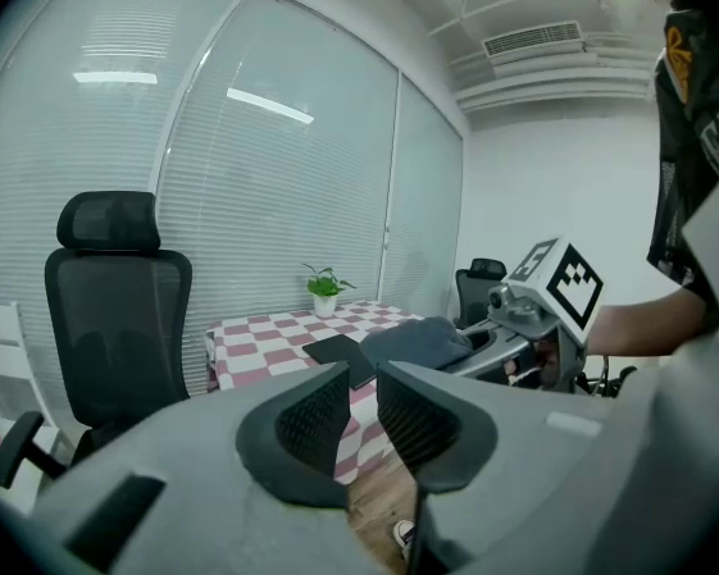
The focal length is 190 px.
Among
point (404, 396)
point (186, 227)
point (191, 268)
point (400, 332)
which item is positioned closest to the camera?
point (404, 396)

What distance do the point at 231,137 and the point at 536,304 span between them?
94.4 cm

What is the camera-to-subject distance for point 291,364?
1.521 feet

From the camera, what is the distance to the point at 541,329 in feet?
0.369

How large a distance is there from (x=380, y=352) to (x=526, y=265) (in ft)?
0.542

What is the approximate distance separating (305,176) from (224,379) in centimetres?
80.4

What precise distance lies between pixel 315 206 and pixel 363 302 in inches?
22.14

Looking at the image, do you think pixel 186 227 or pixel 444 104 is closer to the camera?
pixel 186 227

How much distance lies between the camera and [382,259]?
1.159m

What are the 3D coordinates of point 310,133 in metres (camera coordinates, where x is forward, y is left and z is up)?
(0.714, 0.229, 0.696)

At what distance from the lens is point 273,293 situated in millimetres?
792

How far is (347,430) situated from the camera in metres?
0.290

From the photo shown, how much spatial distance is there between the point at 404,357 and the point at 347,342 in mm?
451

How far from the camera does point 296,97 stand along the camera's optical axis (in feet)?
2.026

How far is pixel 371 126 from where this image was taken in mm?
896

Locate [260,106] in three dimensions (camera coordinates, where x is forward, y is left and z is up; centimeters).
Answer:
(54.7, 41.3, 72.5)

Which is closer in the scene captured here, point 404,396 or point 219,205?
point 404,396

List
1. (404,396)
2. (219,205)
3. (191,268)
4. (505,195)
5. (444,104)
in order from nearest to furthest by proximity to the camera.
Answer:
(404,396), (191,268), (219,205), (444,104), (505,195)

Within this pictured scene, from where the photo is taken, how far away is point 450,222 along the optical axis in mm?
1673

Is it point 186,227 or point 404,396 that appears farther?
point 186,227

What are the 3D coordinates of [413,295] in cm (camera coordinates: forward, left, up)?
(146.6, -41.6, -6.3)

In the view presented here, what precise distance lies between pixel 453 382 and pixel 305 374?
7.4 cm

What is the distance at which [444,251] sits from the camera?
167.9cm
